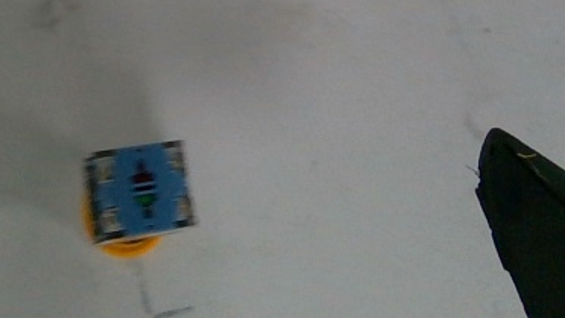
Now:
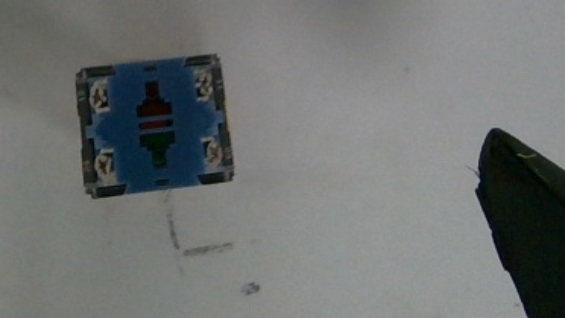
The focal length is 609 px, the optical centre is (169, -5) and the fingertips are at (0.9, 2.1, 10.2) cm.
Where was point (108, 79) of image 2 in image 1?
[111, 159]
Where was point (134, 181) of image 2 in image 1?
[132, 227]
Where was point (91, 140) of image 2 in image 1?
[97, 203]
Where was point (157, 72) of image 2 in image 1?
[143, 153]
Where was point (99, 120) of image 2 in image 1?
[105, 188]
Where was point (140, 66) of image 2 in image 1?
[132, 149]
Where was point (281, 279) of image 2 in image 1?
out of view
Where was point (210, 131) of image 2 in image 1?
[179, 192]
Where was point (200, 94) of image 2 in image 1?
[171, 168]
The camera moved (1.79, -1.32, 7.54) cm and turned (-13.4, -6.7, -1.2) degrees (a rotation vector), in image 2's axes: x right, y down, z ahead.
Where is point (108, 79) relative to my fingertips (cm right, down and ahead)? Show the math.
In image 1: (111, 159)
Lens distortion: small
With the camera's turn undone = (111, 159) rotated by (13.4, 6.7, 1.2) degrees = (182, 12)
Disparity in x = 182 - 108 = 74 px
Pixels from centre = 182 - 169 = 13 px
Depth = (focal length * move right - pixels from centre * move ahead) / disparity = (609 * 1.79 - 13 * 7.54) / 74 = (1090.11 - 98.02) / 74 = 992.09 / 74 = 13.4 cm
Right of the camera = (x - centre x) * depth / focal length = (108 - 169) * 13.4 / 609 = -1.3 cm
Down from the camera = (y - centre y) * depth / focal length = (79 - (-5)) * 13.4 / 609 = 1.8 cm
Offset = (right, down, depth) - fingertips = (-1.3, 1.8, 13.4) - (0.9, 2.1, 10.2) = (-2.2, -0.3, 3.2) cm
Would closing now pinch that exact spot? no
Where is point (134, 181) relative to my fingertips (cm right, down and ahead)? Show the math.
In image 1: (132, 227)
Lens distortion: small
With the camera's turn undone = (132, 227) rotated by (13.4, 6.7, 1.2) degrees = (201, 74)
Disparity in y = 74 - 181 = -107 px
Pixels from centre = 74 - (-5) = 79 px
Depth = (focal length * move down - pixels from centre * move ahead) / disparity = (609 * (-1.32) - 79 * 7.54) / (-107) = (-803.88 - 595.66) / (-107) = -1399.54 / (-107) = 13.1 cm
Right of the camera = (x - centre x) * depth / focal length = (134 - 169) * 13.1 / 609 = -0.8 cm
Down from the camera = (y - centre y) * depth / focal length = (181 - (-5)) * 13.1 / 609 = 4.0 cm
Offset = (right, down, depth) - fingertips = (-0.8, 4.0, 13.1) - (0.9, 2.1, 10.2) = (-1.7, 1.9, 2.9) cm
Would closing now pinch that exact spot? no
